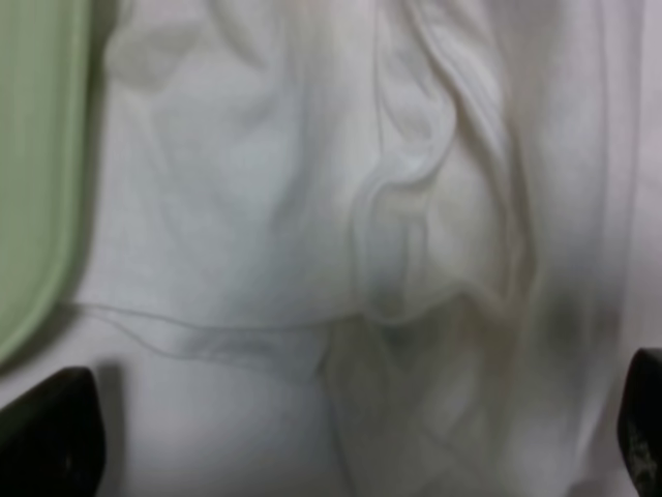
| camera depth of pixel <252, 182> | 5.7 in |
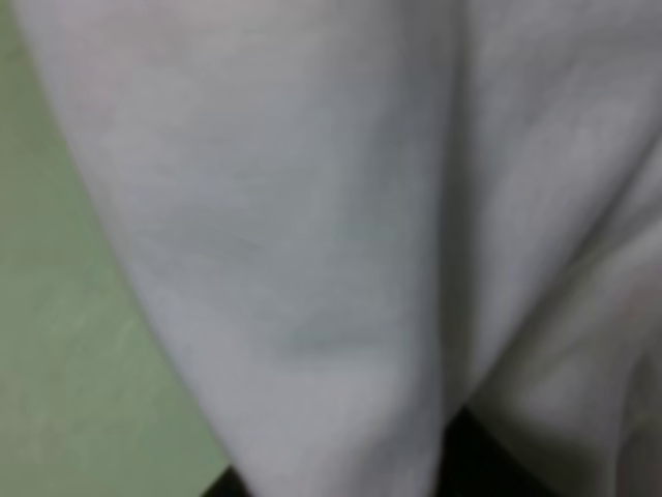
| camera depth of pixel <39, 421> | 8.4 in |
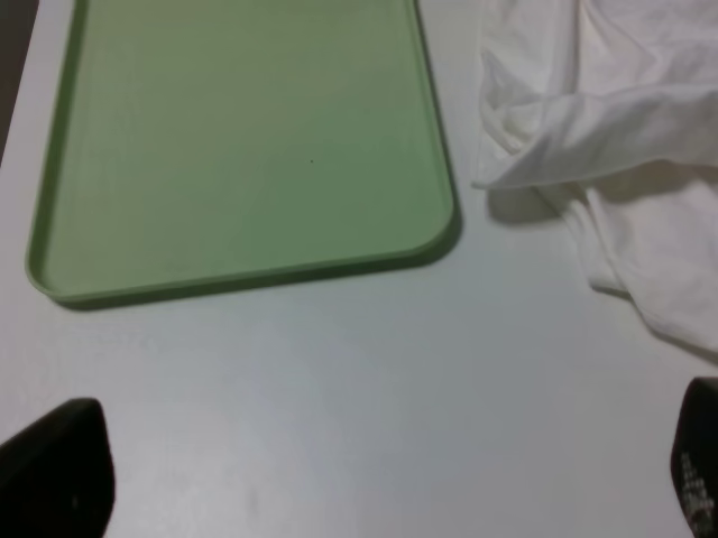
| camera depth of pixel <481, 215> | 14.1 in |
